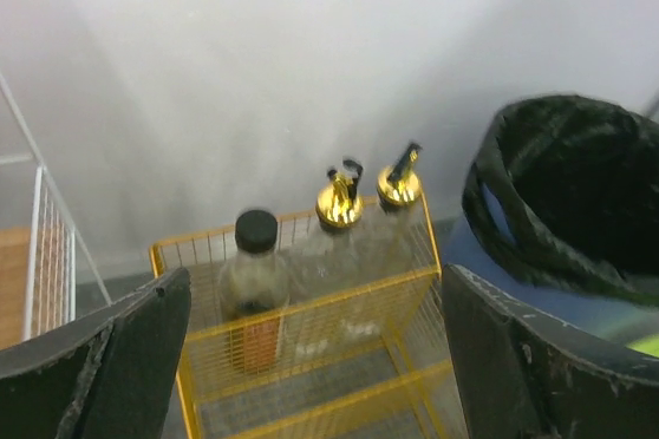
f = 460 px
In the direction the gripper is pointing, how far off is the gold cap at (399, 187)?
The remaining forward travel before the fingers are even with the gold cap at (399, 187) is 6.6 in.
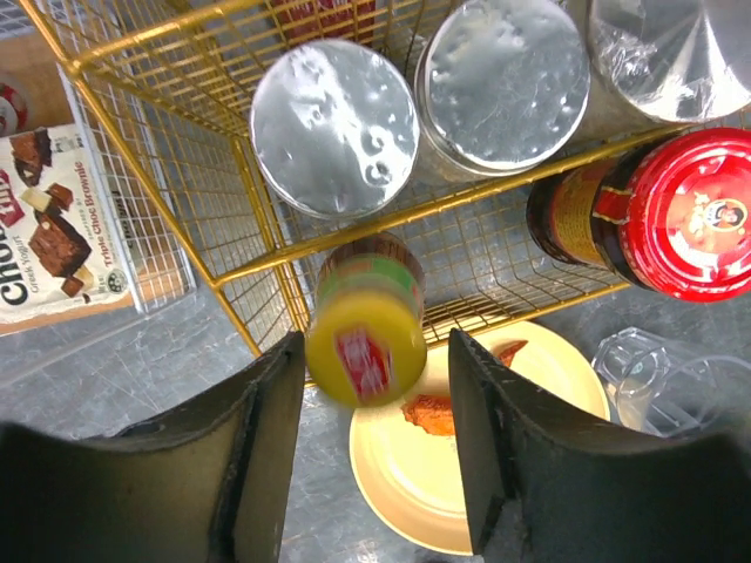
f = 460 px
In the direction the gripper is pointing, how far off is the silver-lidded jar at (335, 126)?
The remaining forward travel before the fingers are even with the silver-lidded jar at (335, 126) is 2.1 in.
